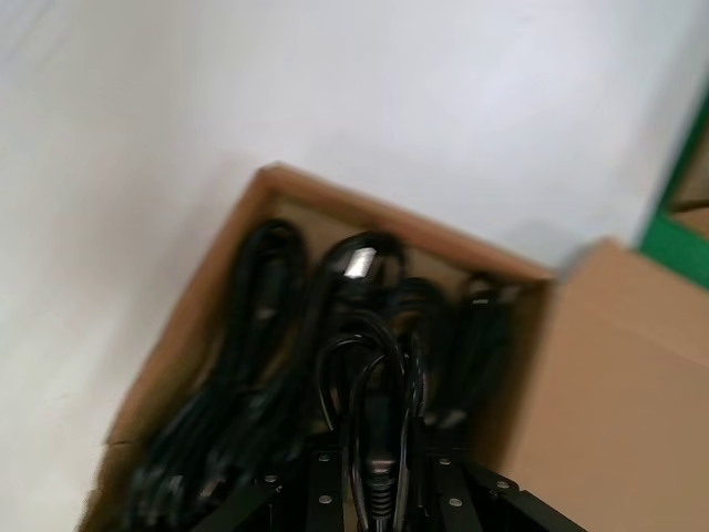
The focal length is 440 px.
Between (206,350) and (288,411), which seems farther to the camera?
(206,350)

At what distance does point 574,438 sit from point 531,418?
31 mm

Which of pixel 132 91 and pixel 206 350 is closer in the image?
pixel 206 350

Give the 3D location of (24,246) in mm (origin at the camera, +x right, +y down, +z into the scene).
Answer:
(-228, -15, 294)

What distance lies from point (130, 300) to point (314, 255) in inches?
5.06

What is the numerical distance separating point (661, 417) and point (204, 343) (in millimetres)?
282

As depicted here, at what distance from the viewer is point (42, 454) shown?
0.907 ft

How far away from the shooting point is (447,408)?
0.251 m

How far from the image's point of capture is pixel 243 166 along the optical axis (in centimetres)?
30.9

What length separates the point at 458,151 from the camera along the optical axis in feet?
1.029

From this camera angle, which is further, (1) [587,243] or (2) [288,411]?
(1) [587,243]

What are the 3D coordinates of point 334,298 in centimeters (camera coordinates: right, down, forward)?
(-1.3, 1.7, 25.4)

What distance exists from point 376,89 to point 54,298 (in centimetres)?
26.9

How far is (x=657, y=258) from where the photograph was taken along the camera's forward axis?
30.4cm

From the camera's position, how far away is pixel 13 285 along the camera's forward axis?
29.0cm

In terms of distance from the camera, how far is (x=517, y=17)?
333 millimetres

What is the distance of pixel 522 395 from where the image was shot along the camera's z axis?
0.234m

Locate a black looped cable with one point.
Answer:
(372, 410)
